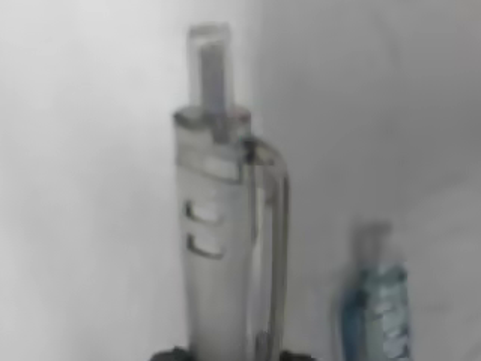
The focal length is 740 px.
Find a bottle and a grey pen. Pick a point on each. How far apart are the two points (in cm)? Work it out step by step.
Bottle: at (376, 331), depth ≈ 17.9 cm
Grey pen: at (233, 178), depth ≈ 10.5 cm
Difference in the image plane ≈ 5.0 cm
Depth difference = 17.9 - 10.5 = 7.4 cm
Distance = sqrt(difference in the image plane^2 + depth difference^2) = sqrt(5.0^2 + 7.4^2) = 8.9 cm
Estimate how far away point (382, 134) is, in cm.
17.3
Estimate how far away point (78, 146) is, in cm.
17.6
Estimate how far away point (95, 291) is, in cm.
18.7
